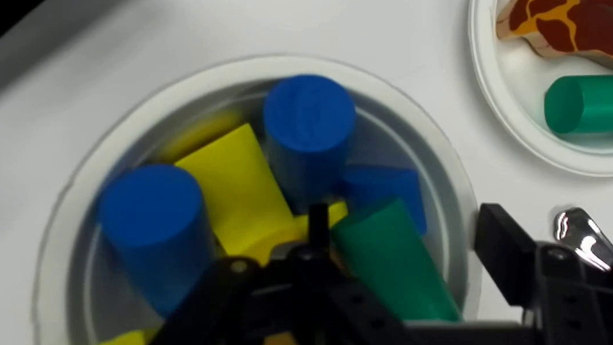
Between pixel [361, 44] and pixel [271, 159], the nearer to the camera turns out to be pixel [271, 159].
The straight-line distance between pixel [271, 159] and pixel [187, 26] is 0.092 meters.
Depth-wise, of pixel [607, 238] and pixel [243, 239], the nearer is pixel [243, 239].
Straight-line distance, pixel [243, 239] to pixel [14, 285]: 0.118 meters.
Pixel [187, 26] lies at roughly 0.203 meters from the camera.
